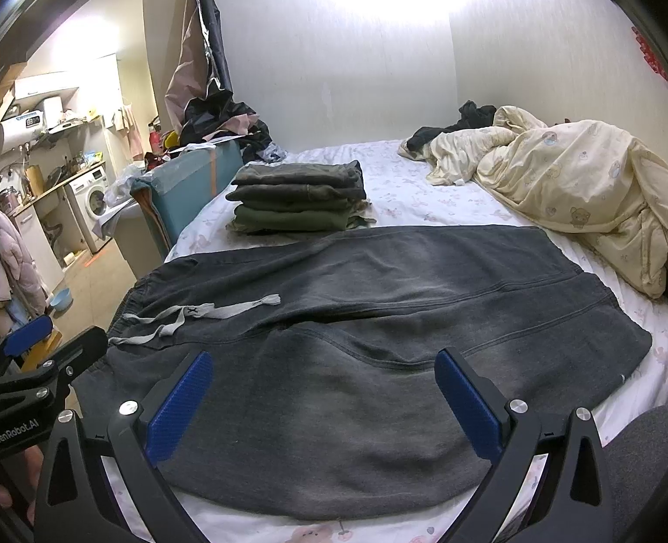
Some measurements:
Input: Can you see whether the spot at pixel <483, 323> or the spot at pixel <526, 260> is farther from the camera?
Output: spot at pixel <526, 260>
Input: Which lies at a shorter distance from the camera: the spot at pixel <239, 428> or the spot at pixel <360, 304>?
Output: spot at pixel <239, 428>
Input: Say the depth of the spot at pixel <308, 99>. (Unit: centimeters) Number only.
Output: 145.4
